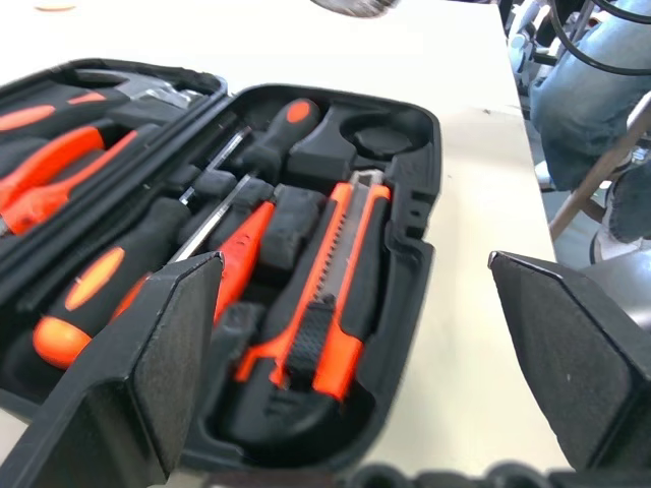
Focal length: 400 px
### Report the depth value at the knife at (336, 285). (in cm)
16

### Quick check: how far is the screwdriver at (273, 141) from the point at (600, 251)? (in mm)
1245

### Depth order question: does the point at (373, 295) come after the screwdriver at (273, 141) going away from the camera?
No.

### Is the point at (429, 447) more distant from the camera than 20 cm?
No.

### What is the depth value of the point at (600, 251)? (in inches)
45

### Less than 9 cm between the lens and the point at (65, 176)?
No.

